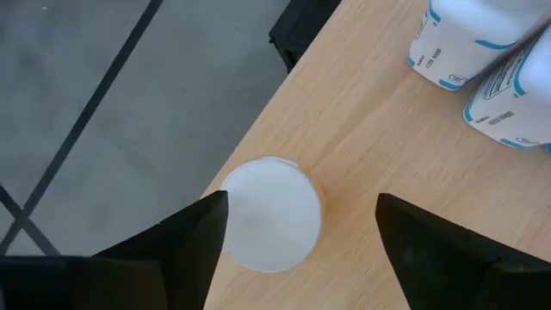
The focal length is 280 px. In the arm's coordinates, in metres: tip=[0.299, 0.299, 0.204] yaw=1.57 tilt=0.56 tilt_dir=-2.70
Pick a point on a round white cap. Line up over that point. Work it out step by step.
Round white cap: at (269, 213)
Spot straight below the gripper: (303, 206)
Offset right in the image ≈ -0.013 m
Offset up in the image ≈ -0.003 m
Image right, in the arm's axes = (cos(yaw), sin(yaw)) = (cos(1.57), sin(1.57)) = (0.001, 1.000)
Image up, in the arm's axes = (-sin(yaw), cos(yaw)) = (-1.000, 0.001)
Move = offset right × image right + offset up × image up = -0.013 × (0.001, 1.000) + (-0.003) × (-1.000, 0.001) = (0.003, -0.013) m
Goal = tip + move = (0.299, 0.299) + (0.003, -0.013) = (0.302, 0.286) m
Length of the move = √(0.003² + (-0.013)²) = 0.013 m
Already lined up (within 0.02 m)? 0.013 < 0.02, so yes
